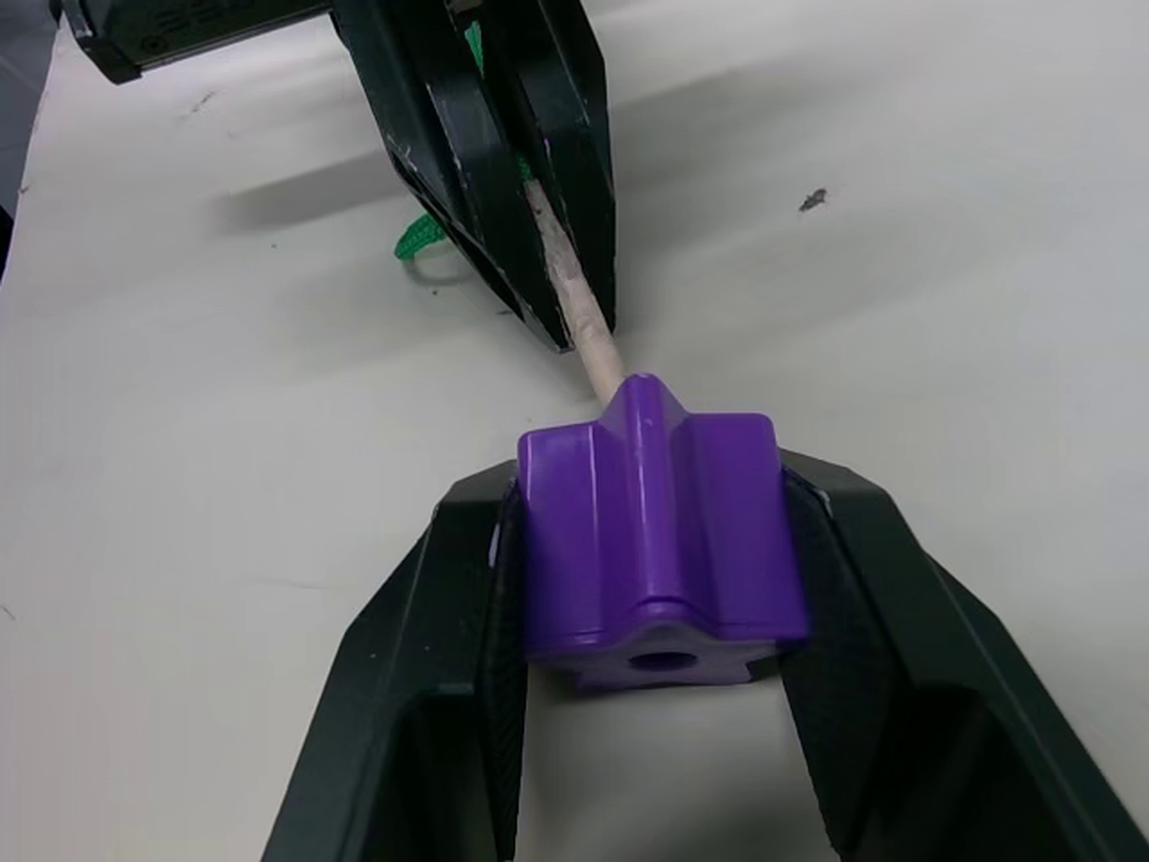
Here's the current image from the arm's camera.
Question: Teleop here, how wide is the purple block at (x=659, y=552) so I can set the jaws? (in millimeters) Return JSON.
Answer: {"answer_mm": 29}

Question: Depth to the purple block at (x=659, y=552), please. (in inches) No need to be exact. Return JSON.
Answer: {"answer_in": 3}

